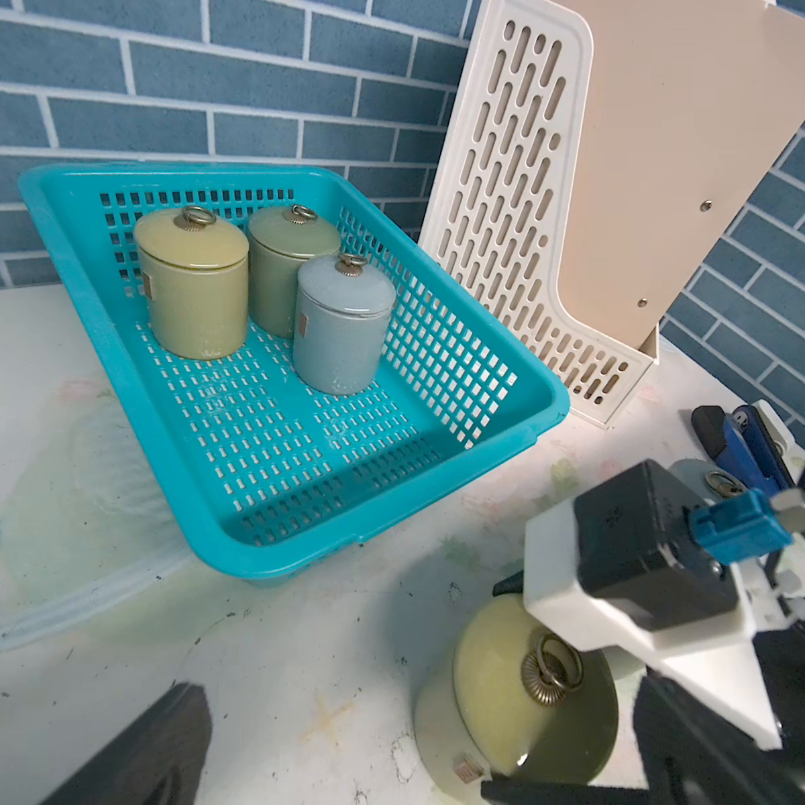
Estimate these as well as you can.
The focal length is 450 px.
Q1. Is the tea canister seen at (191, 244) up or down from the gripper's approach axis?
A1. Move the gripper up.

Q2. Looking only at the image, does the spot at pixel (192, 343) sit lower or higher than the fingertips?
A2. In the image, the spot at pixel (192, 343) appears higher than the fingertips.

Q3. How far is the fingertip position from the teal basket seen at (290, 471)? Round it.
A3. About 27 centimeters straight-line.

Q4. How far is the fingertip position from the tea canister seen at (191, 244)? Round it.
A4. About 34 centimeters straight-line.

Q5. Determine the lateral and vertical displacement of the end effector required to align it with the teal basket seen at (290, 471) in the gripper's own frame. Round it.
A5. Move the gripper 10 centimeters left and 10 centimeters down.

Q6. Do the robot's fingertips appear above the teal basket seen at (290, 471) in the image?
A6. No.

